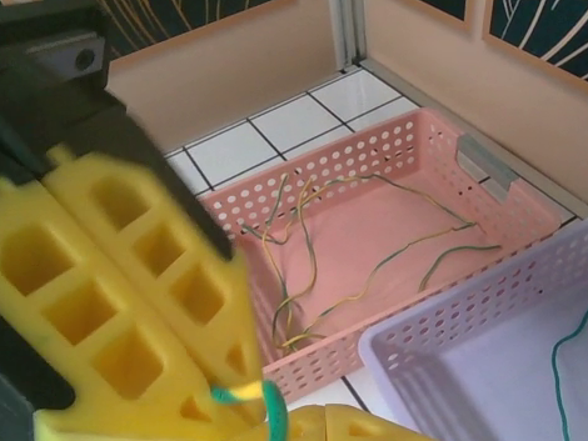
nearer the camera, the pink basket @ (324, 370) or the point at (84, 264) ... the point at (84, 264)
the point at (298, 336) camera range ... 17.7 inches
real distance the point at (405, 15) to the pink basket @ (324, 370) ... 20.2 inches
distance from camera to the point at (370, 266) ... 19.7 inches
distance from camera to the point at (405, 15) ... 27.0 inches
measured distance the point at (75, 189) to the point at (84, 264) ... 0.6 inches
